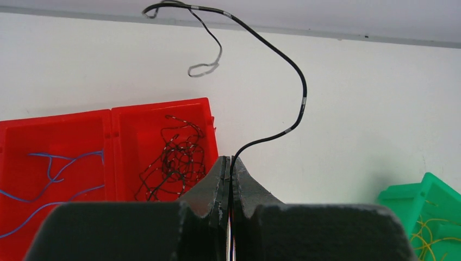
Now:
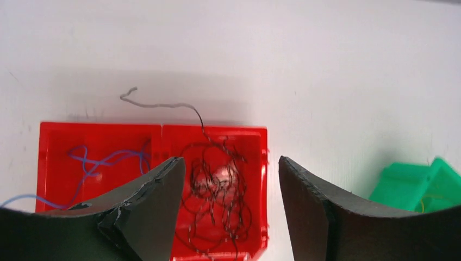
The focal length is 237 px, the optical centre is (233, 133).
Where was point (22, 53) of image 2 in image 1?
[39, 96]
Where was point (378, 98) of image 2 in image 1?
[363, 124]
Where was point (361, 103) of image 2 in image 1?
[347, 129]
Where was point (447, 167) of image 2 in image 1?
[440, 181]
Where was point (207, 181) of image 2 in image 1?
hidden
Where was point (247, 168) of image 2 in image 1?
hidden
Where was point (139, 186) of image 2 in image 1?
on the gripper
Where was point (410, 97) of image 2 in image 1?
[395, 122]
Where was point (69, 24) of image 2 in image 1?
[82, 71]
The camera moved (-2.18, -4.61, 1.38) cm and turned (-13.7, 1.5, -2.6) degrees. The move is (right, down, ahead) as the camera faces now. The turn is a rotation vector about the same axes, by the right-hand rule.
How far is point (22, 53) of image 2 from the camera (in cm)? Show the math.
Match in image 1: (39, 96)
Lens distortion: small
Corrected for the turn = (39, 96) rotated by (13.7, -1.5, 2.6) degrees = (16, 23)
Parallax in y = 23 - 53 = -30 px
Pixels from centre = 23 - 133 = -110 px
Depth = (focal length × move down - pixels from centre × move ahead) / parallax = (237 × (-4.61) - (-110) × 1.38) / (-30) = (-1092.57 - (-151.8)) / (-30) = -940.77 / (-30) = 31.4 cm
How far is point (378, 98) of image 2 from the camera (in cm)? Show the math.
Match in image 1: (363, 124)
Lens distortion: small
Corrected for the turn = (363, 124) rotated by (13.7, -1.5, 2.6) degrees = (361, 72)
Parallax in y = 72 - 98 = -26 px
Pixels from centre = 72 - 133 = -61 px
Depth = (focal length × move down - pixels from centre × move ahead) / parallax = (237 × (-4.61) - (-61) × 1.38) / (-26) = (-1092.57 - (-84.18)) / (-26) = -1008.39 / (-26) = 38.8 cm
